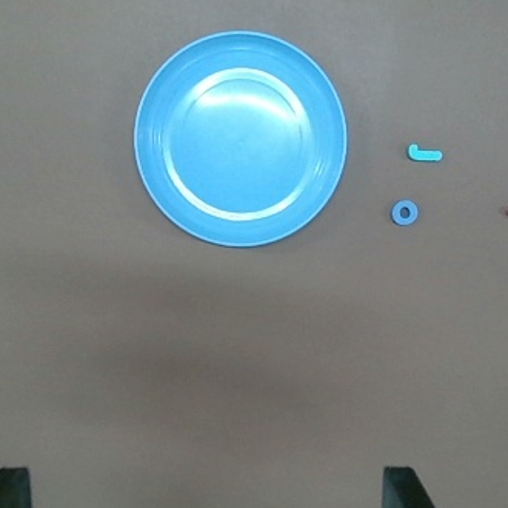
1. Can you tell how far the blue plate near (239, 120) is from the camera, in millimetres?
568 millimetres.
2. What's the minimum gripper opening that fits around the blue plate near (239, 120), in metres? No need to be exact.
0.20 metres.
